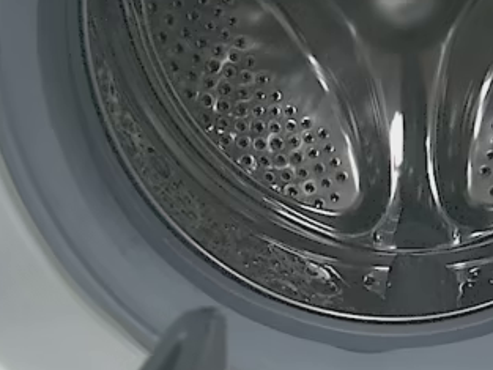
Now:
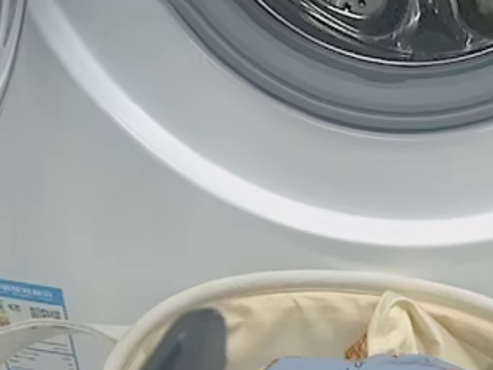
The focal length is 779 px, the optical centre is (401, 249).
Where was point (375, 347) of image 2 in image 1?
out of view
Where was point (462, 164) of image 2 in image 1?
out of view
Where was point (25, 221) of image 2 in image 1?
out of view
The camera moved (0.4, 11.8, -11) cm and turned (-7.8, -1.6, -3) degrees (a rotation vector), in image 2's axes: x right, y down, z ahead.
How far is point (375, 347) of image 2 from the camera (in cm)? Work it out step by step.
Same point in image 1: out of view, so can't triangulate
Estimated depth ≈ 54.1 cm
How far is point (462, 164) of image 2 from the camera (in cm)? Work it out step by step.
Same point in image 1: out of view, so can't triangulate
Estimated depth ≈ 53.8 cm
